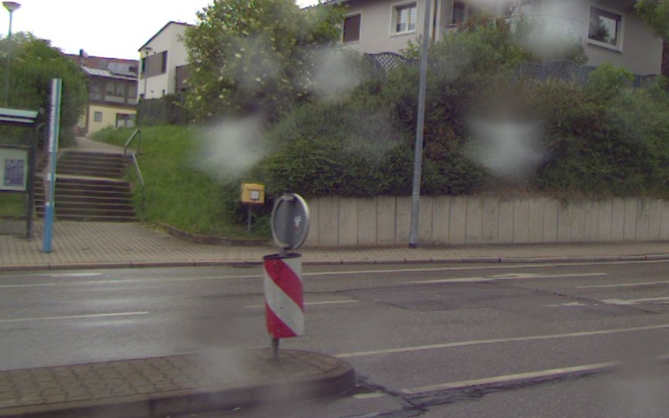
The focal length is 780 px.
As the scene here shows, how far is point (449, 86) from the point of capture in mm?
20076

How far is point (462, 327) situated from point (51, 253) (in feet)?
31.8

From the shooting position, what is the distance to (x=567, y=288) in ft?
38.0

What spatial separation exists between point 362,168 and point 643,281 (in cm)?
806

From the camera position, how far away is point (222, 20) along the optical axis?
68.6 ft

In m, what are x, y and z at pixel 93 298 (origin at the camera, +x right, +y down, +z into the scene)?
(-3.04, 1.08, 10.13)

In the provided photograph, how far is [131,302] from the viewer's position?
31.8 feet

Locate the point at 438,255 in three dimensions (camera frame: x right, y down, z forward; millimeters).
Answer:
(2264, 960, 16821)

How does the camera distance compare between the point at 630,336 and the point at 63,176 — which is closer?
the point at 630,336

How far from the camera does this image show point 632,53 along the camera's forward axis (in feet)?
113

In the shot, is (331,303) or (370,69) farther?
(370,69)

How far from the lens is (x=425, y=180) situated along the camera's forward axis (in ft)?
65.1

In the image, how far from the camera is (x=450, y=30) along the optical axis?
66.5 feet

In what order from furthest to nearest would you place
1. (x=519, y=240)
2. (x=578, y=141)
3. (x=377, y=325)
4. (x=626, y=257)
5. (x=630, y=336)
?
(x=578, y=141)
(x=519, y=240)
(x=626, y=257)
(x=630, y=336)
(x=377, y=325)

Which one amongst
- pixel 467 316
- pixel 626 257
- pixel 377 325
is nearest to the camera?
pixel 377 325

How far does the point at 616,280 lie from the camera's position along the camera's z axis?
1297 centimetres

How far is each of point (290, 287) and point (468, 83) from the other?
49.1ft

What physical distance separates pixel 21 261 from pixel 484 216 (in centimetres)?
1138

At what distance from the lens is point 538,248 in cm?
1875

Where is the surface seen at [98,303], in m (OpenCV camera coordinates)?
(-2.86, 1.10, 9.75)

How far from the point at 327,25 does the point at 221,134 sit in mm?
5411

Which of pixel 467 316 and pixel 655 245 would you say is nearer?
pixel 467 316

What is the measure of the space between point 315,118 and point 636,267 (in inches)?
330
